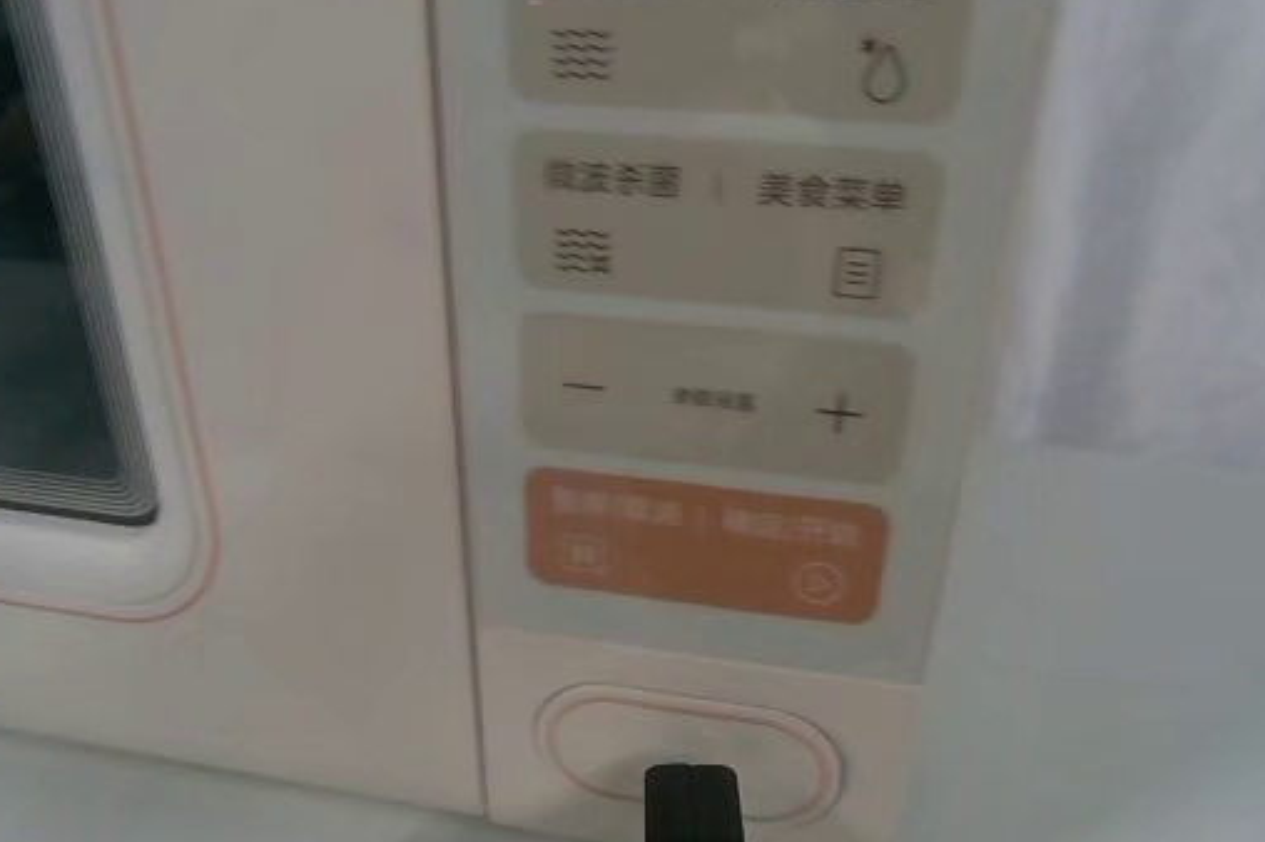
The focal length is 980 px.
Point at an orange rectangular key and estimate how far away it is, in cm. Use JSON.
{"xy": [705, 546], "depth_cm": 16.1}
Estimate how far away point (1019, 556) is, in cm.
33.3
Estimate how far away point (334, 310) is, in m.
0.155
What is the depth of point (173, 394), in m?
0.170
